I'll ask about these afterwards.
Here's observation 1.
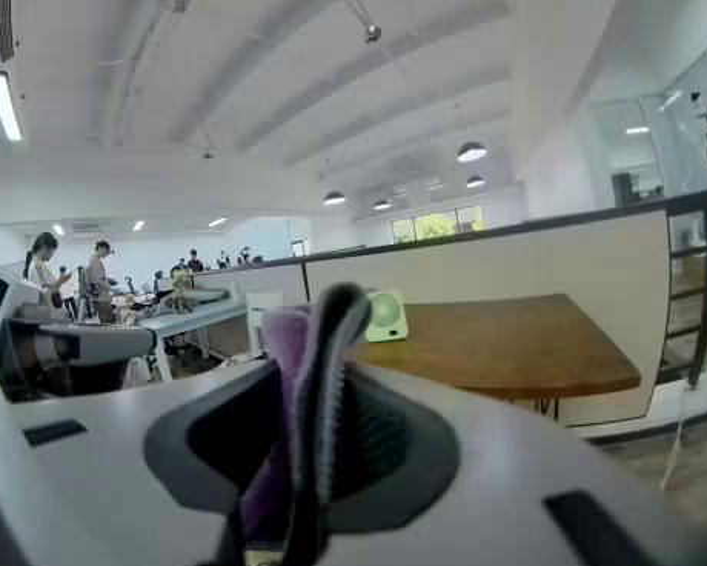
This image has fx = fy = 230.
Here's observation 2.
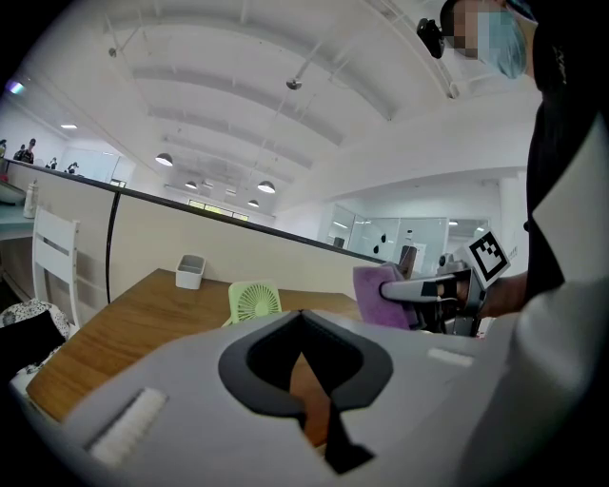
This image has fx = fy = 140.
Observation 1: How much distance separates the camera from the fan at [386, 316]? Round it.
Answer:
0.8 m
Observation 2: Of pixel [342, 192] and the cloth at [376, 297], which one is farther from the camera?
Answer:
Pixel [342, 192]
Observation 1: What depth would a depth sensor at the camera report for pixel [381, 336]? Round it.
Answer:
0.7 m
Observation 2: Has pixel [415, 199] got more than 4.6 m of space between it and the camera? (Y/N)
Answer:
N
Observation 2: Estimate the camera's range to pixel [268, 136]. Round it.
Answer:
3.5 m
